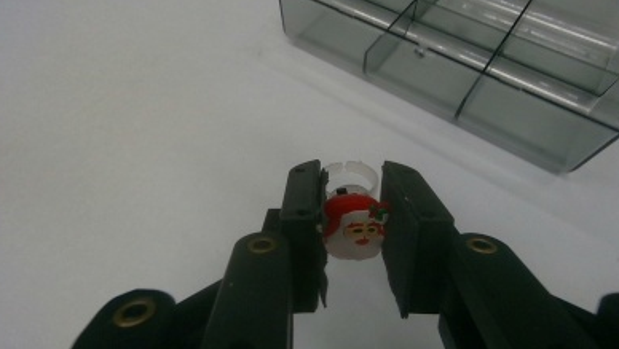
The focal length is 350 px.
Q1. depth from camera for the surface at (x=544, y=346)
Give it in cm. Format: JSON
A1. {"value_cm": 4.6}

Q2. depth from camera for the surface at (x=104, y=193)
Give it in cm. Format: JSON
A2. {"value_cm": 18.5}

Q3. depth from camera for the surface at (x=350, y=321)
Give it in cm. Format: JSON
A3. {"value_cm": 15.0}

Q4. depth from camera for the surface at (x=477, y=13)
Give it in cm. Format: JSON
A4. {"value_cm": 23.9}

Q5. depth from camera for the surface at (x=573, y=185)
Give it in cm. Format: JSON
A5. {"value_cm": 17.6}

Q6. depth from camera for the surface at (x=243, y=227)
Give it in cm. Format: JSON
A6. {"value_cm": 17.3}

